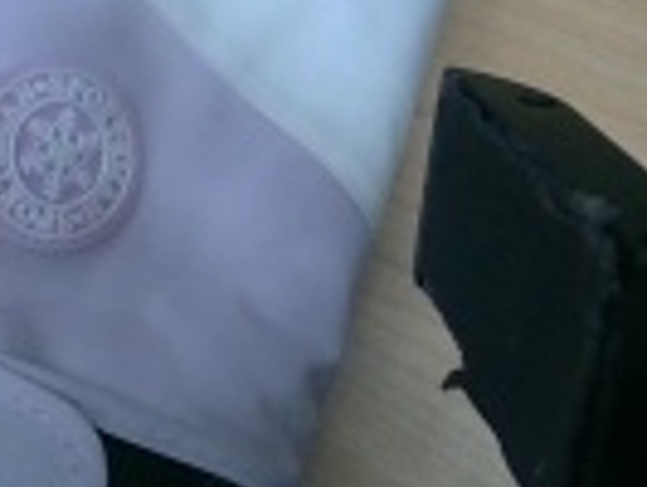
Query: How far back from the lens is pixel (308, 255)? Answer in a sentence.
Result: The distance between the lens and pixel (308, 255) is 16.6 cm.
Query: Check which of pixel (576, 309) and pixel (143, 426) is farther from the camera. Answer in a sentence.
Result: Of pixel (576, 309) and pixel (143, 426), the one sitting further away is pixel (143, 426).
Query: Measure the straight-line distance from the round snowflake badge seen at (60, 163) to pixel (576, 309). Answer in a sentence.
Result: As the crow flies, the round snowflake badge seen at (60, 163) to pixel (576, 309) is 10.5 cm.
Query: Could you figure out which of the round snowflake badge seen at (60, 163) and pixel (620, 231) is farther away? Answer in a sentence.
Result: Comparing the round snowflake badge seen at (60, 163) with pixel (620, 231), the object at greater depth is the round snowflake badge seen at (60, 163).
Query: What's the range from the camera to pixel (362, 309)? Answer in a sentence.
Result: From the viewpoint of this photo, pixel (362, 309) is 20.0 cm away.
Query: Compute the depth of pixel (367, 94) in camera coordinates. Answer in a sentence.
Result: The z-distance from the camera to pixel (367, 94) is 17.7 cm.
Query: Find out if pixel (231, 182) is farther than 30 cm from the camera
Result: No
